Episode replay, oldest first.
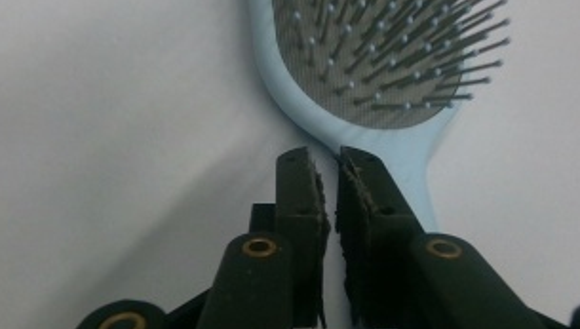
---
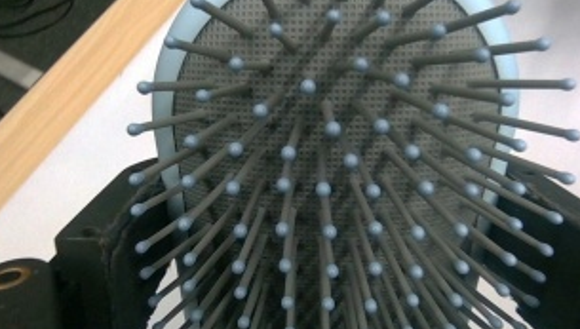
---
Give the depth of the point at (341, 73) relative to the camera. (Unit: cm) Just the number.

8.1

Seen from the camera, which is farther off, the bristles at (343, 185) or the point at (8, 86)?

point at (8, 86)

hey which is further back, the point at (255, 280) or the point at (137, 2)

point at (137, 2)

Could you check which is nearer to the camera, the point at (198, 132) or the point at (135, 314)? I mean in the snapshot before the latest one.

point at (135, 314)

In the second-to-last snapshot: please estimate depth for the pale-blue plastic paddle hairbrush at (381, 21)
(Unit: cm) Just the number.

12.7

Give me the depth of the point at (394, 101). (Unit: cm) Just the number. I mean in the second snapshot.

8.2

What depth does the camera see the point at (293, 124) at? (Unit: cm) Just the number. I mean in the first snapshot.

12.5

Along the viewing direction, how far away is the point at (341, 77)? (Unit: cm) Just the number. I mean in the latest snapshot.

8.2

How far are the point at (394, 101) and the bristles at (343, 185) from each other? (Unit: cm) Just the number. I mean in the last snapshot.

2.0

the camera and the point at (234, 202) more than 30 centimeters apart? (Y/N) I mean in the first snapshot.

N

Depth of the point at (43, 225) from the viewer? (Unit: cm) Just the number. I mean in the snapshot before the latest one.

11.3

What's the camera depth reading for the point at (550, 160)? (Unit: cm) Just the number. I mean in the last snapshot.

31.0

